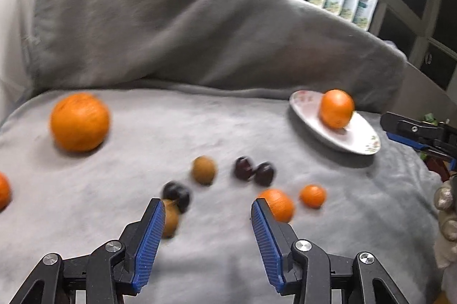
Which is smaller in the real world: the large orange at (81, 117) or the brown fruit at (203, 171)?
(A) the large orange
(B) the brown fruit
B
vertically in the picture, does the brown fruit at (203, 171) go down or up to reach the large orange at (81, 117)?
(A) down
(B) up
B
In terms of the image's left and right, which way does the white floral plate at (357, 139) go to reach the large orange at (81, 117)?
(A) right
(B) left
B
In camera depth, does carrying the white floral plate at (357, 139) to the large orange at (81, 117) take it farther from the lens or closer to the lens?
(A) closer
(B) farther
A
